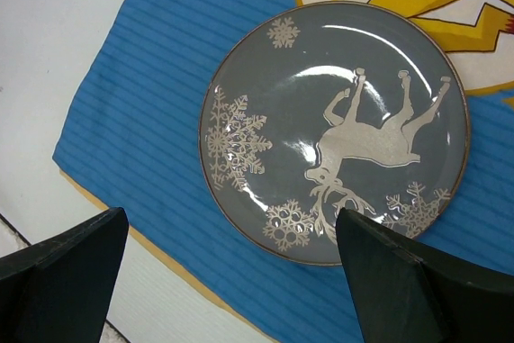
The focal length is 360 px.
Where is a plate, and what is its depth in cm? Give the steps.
Position in the image: (335, 110)
Edge pixels: (204, 175), (461, 86)
Span in the image = sqrt((461 - 204)^2 + (175 - 86)^2) = 272 px
Actual span ≈ 21.0 cm
Distance from the camera = focal length * actual span / span in the image = 360 * 21.0 / 272 = 27.8 cm
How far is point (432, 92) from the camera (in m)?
0.258
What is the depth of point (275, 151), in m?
0.310
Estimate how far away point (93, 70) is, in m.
0.383
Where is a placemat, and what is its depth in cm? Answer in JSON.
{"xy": [127, 148], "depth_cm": 37.2}
